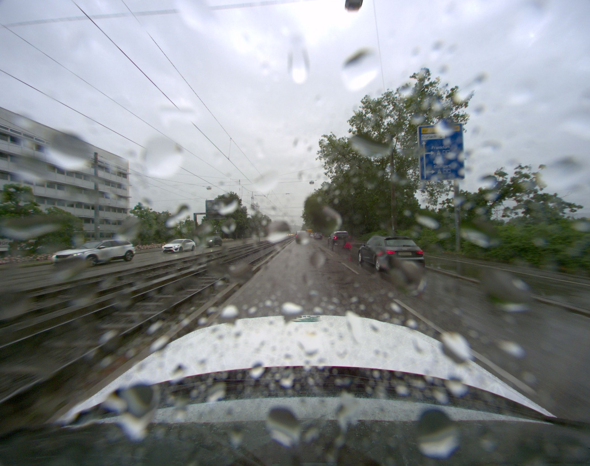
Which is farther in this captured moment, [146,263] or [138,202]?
[138,202]

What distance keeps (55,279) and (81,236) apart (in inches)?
1462

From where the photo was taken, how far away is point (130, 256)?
647 inches

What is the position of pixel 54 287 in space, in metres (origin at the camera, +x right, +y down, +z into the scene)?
(-8.43, 1.89, 7.62)

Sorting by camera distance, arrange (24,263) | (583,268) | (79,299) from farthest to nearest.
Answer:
(24,263)
(583,268)
(79,299)

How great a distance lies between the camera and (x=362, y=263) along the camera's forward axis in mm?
10320

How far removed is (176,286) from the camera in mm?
7314

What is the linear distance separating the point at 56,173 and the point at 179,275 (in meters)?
61.1

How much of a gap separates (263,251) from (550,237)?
58.5ft

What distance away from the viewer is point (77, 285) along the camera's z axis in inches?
285

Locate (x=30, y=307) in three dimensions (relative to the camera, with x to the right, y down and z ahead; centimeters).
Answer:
(-662, 183, 543)

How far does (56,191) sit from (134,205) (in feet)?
103

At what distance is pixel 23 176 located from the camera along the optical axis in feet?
135

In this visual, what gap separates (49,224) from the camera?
20.8 meters

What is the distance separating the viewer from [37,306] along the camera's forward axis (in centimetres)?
550

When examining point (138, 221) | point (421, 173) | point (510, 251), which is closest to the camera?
point (510, 251)

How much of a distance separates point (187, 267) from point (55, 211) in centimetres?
4037

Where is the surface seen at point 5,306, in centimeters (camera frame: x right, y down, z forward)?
(-715, 181, 538)

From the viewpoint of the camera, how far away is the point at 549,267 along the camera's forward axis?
27.7ft

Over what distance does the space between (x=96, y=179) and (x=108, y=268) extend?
20361 mm

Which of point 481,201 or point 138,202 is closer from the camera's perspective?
point 481,201

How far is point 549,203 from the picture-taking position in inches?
738
